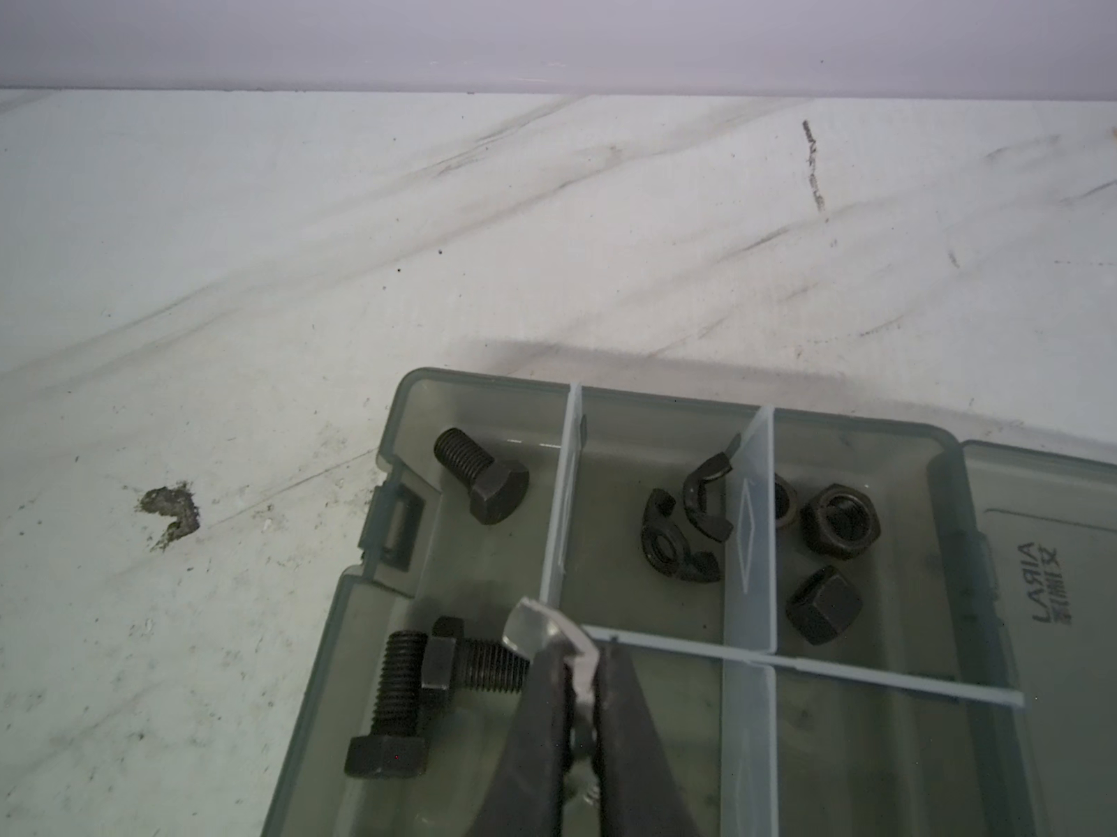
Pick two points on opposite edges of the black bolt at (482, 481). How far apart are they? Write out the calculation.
True size: about 4.0 cm
Edges: (435, 456), (519, 502)
Size in the image = sqrt((519 - 435)^2 + (502 - 456)^2) = 96 px
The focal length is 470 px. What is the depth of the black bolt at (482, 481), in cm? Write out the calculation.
Distance from the camera = focal length * true size / size in the image = 470 * 4.0 / 96 = 19.6 cm
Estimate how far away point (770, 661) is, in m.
0.124
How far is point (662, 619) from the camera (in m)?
0.180
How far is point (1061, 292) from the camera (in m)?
0.236
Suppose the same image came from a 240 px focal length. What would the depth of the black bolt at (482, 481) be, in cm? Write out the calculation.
Distance from the camera = focal length * true size / size in the image = 240 * 4.0 / 96 = 10.0 cm
